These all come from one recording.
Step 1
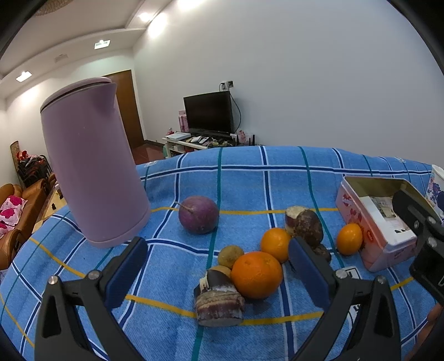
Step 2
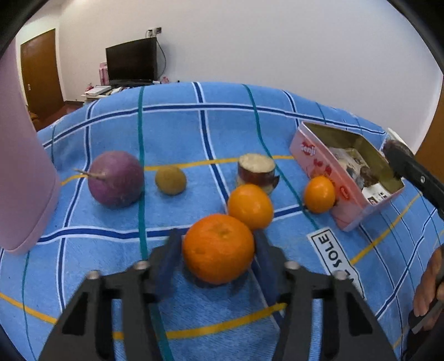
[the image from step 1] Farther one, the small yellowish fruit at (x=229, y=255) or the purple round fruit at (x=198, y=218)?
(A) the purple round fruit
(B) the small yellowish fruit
A
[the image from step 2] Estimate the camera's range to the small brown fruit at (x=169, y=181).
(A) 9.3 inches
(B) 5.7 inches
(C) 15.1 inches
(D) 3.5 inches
B
